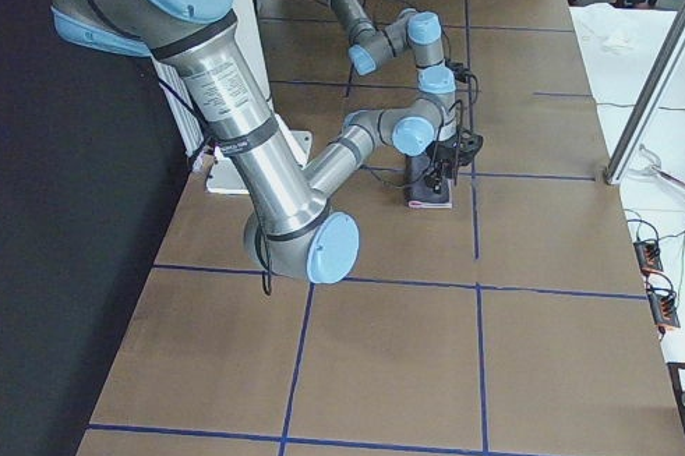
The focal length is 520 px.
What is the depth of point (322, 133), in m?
1.556
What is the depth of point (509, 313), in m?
1.193
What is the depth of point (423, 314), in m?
1.192
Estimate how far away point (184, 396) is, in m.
1.074
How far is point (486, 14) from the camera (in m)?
1.973
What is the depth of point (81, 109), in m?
1.066
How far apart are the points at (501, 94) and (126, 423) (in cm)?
144.3
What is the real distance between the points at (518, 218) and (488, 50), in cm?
81.7
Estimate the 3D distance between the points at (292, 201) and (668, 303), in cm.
99.9
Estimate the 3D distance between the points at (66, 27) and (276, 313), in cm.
68.4
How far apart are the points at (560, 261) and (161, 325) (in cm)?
96.5
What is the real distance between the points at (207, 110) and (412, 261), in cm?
69.1
